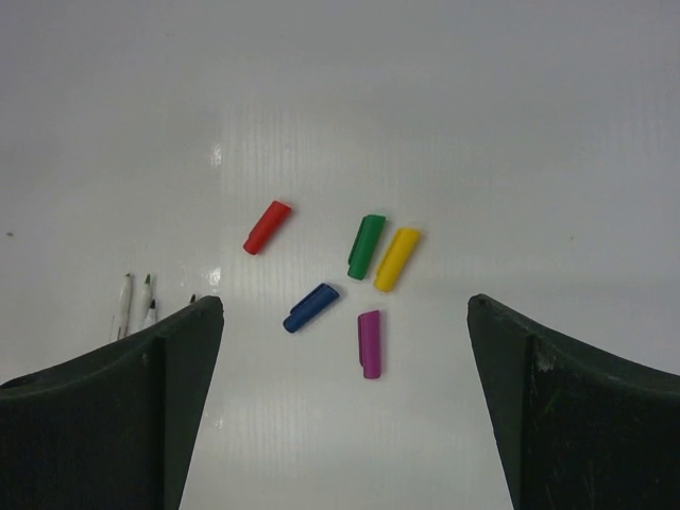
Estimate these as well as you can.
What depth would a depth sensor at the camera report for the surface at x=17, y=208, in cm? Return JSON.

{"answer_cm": 35.8}

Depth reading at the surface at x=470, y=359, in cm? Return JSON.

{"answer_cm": 24.4}

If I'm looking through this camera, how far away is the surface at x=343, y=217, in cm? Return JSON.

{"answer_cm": 26.9}

